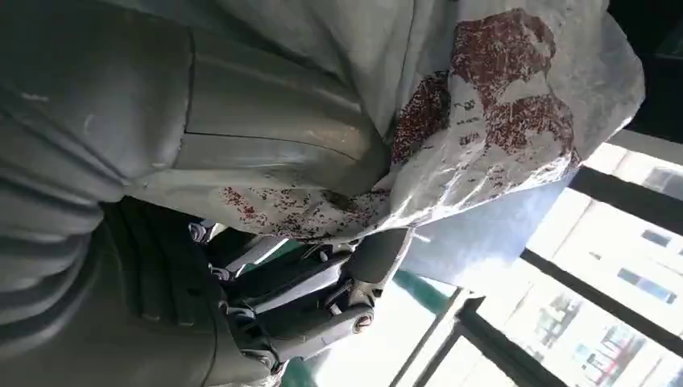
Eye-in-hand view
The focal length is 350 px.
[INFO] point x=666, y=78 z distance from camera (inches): 9.2
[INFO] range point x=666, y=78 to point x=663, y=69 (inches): 0.3
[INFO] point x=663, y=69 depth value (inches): 9.3
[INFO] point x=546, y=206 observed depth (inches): 23.3
